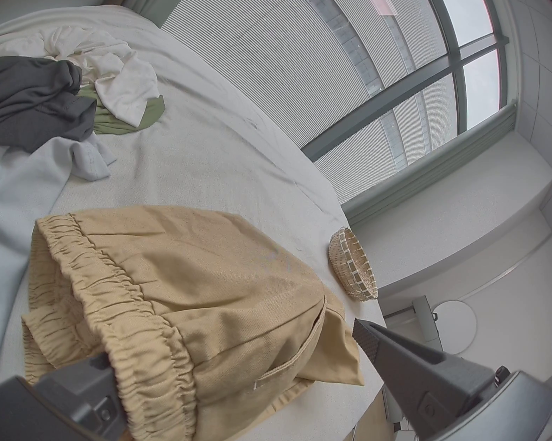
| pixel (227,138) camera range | 0.437 m |
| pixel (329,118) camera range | 1.309 m |
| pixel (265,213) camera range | 0.397 m |
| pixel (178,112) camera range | 0.328 m |
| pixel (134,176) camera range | 0.187 m |
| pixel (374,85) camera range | 1.119 m |
